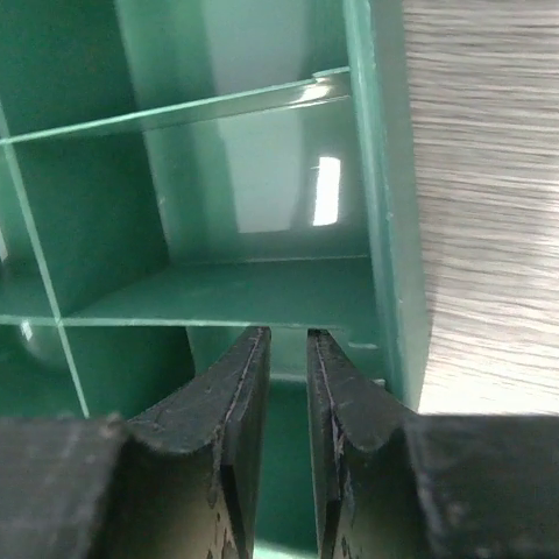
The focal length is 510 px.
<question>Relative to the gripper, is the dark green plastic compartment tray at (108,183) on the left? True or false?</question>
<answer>true</answer>
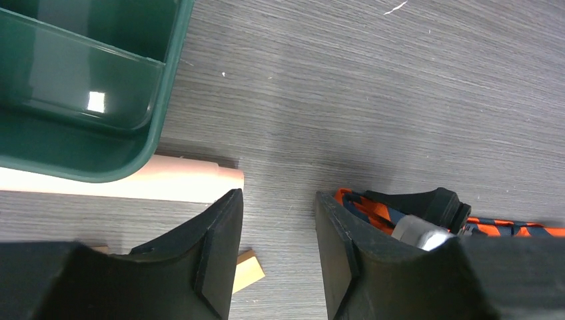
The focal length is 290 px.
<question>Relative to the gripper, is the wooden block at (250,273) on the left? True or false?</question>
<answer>true</answer>
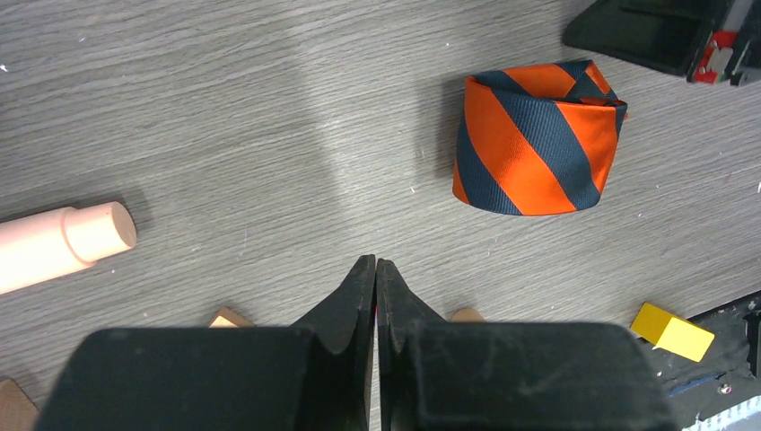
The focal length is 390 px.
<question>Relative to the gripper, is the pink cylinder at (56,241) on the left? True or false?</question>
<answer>true</answer>
